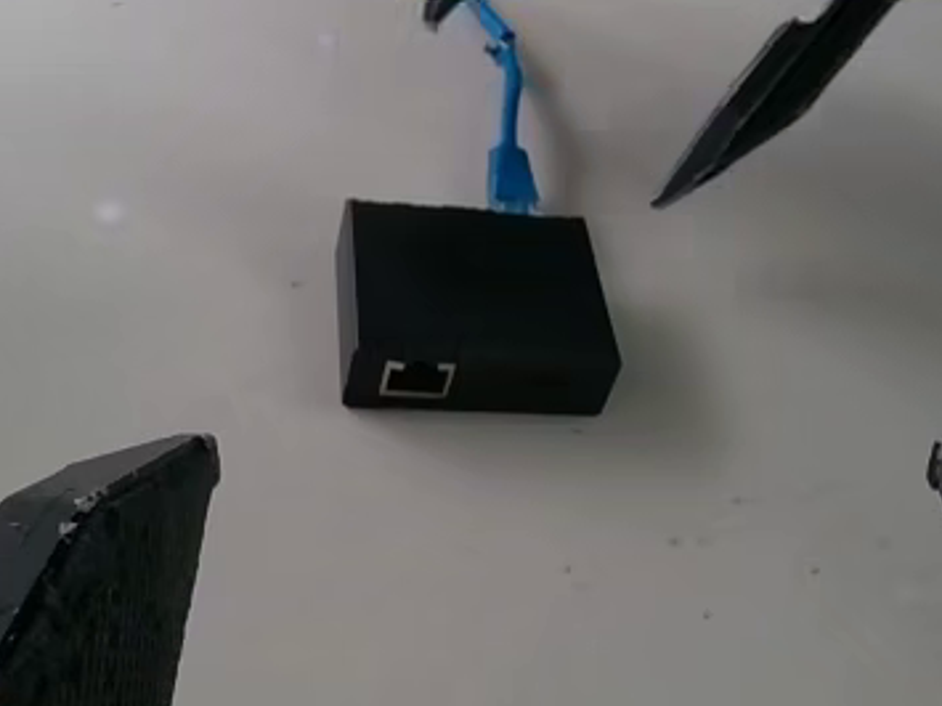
Question: Can I get the width of the small black box at x=471, y=311?
[1] 5.6 cm [2] 3.9 cm
Answer: [1] 5.6 cm

Question: What's the camera's distance to the port at x=412, y=378?
[1] 37.8 cm [2] 21.3 cm
Answer: [2] 21.3 cm

Question: How far is the small black box at x=471, y=311 located from the port at x=412, y=378?
[1] 3.4 cm [2] 1.8 cm
Answer: [2] 1.8 cm

